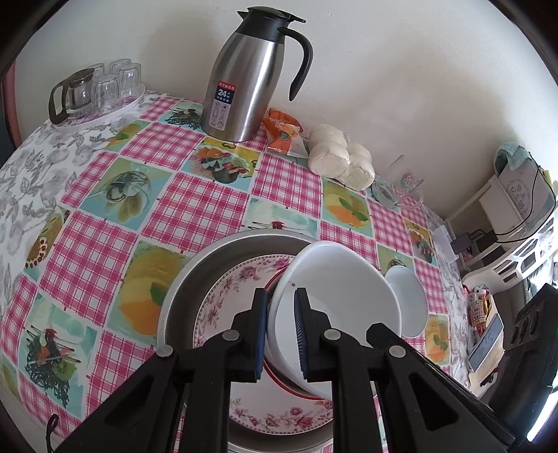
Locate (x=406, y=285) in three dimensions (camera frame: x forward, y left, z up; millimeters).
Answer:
(297, -209, -74)

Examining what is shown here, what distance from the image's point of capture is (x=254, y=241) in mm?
214

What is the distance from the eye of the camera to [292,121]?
429mm

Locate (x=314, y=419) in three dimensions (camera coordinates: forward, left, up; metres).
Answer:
(0.145, -0.034, -0.167)

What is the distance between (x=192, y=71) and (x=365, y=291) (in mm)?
584

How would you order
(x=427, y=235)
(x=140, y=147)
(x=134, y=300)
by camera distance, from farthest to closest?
1. (x=427, y=235)
2. (x=140, y=147)
3. (x=134, y=300)

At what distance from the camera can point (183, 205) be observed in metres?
0.271

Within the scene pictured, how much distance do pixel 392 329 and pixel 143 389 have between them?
162 millimetres

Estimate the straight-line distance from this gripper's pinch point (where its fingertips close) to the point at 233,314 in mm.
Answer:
82

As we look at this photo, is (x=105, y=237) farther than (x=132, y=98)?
No

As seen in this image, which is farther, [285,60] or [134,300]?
[285,60]

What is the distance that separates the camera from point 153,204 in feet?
0.834

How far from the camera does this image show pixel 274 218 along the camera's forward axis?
12.46 inches

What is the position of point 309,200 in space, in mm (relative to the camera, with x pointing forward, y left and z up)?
(364, -55, 67)

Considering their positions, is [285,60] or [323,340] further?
[285,60]

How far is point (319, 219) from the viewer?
1.153 feet

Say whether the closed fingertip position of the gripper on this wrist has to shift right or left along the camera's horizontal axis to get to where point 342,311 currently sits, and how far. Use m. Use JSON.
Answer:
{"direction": "right", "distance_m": 0.055}

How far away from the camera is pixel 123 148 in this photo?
276 mm

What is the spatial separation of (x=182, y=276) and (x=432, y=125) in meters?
0.653

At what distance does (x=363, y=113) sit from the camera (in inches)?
17.26

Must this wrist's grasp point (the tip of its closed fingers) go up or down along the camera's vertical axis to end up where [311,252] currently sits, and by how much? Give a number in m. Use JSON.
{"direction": "up", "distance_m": 0.026}

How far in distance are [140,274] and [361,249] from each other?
1.103 feet

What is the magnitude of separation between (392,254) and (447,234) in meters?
0.312

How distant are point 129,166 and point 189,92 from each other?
0.307 metres

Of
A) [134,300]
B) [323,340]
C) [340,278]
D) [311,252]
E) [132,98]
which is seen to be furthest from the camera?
[132,98]

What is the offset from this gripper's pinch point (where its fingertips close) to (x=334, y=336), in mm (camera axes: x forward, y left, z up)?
(-56, -22, -3)

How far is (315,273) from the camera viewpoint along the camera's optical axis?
0.528ft
